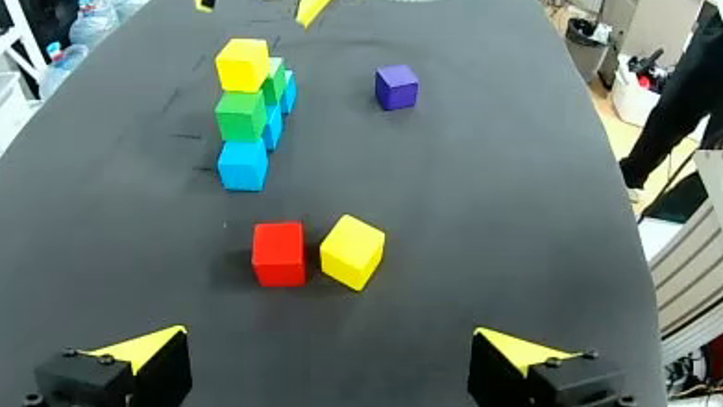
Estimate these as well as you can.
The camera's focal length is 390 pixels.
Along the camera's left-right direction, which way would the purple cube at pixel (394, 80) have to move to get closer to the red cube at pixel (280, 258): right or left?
left
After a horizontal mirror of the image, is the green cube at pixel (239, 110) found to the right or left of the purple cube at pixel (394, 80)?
right
